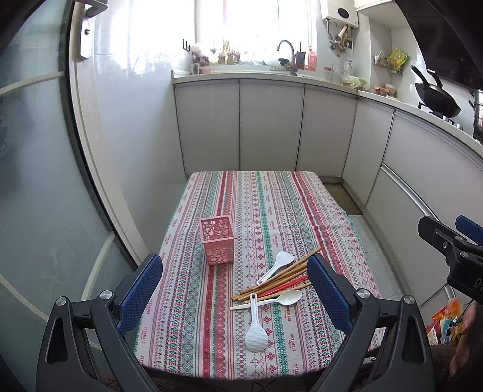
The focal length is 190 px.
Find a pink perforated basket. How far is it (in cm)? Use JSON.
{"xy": [217, 233], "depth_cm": 47.9}
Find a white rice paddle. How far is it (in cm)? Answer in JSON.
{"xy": [255, 338], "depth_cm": 29.6}
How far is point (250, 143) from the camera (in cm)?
117.6
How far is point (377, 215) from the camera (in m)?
0.863
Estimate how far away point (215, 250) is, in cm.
41.9
